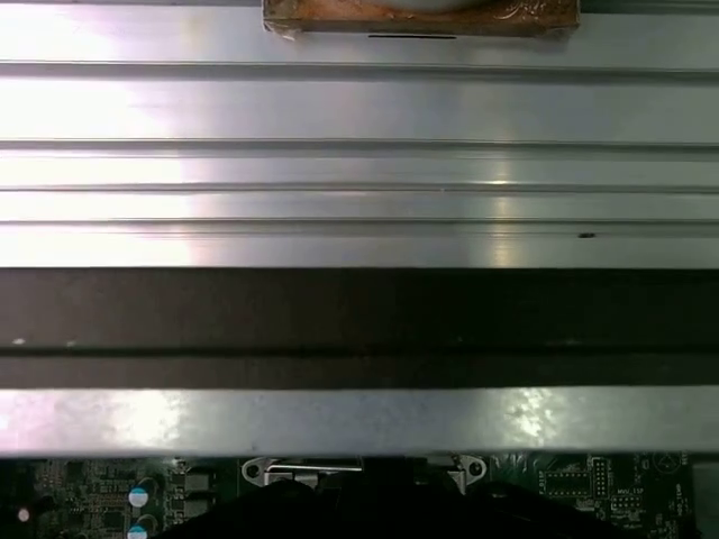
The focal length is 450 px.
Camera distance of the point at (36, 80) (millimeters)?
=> 219 millimeters
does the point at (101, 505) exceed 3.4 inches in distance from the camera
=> yes
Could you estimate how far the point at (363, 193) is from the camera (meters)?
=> 0.226 meters
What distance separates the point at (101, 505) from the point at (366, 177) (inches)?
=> 7.4 inches
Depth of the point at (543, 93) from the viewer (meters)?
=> 0.228 meters
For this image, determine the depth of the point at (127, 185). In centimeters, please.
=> 22.0 centimeters
